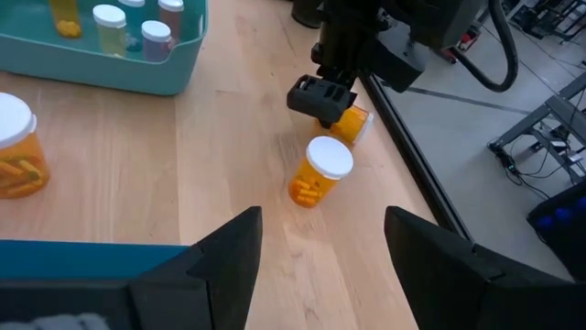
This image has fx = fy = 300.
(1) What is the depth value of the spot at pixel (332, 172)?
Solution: 10.1 in or so.
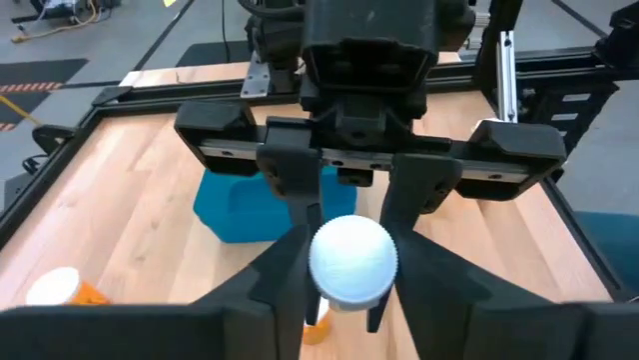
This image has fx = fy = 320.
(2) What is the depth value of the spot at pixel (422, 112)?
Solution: 5.8 in or so.
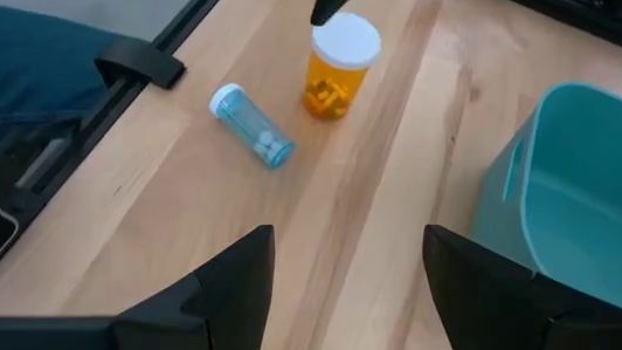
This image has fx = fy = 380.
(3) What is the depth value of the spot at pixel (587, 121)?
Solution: 9.8 in or so.
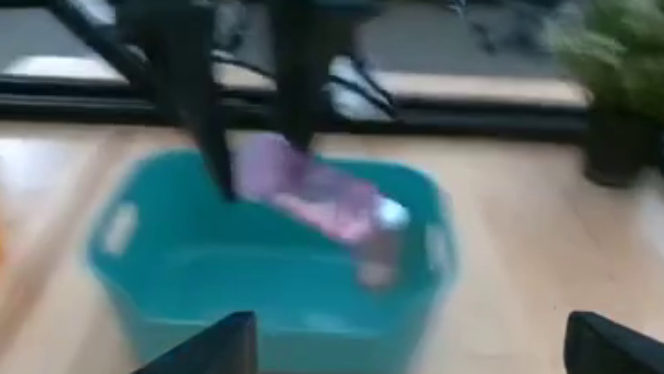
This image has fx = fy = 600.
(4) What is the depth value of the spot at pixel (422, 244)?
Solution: 15.6 in or so.
